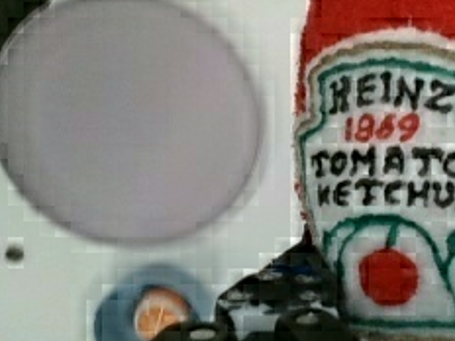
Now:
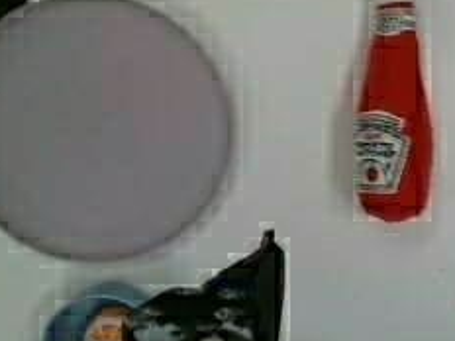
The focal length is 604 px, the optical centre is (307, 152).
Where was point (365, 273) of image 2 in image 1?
hidden
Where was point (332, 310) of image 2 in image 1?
hidden
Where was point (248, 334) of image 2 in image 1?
on the gripper
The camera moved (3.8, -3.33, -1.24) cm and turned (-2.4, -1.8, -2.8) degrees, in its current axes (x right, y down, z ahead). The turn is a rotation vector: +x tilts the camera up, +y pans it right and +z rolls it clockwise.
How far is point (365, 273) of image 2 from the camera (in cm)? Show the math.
Same point in image 1: hidden, so can't triangulate
Depth: about 52.2 cm
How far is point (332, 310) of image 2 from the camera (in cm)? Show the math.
Same point in image 1: hidden, so can't triangulate
Depth: about 52.1 cm
